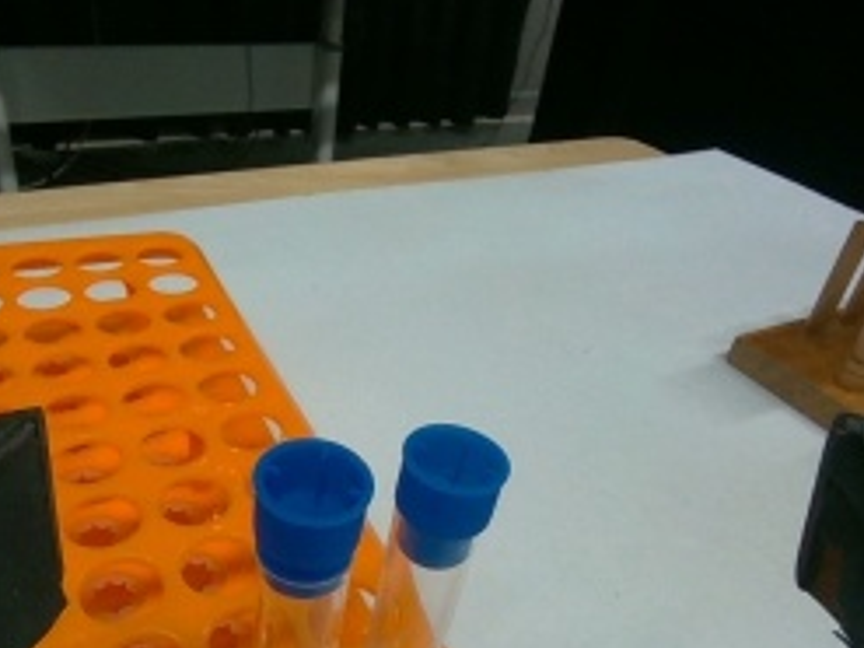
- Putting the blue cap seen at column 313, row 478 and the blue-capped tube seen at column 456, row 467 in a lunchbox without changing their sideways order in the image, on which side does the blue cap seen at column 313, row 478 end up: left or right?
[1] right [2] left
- [2] left
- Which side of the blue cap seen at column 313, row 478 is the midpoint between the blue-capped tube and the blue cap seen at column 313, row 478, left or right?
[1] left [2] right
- [2] right
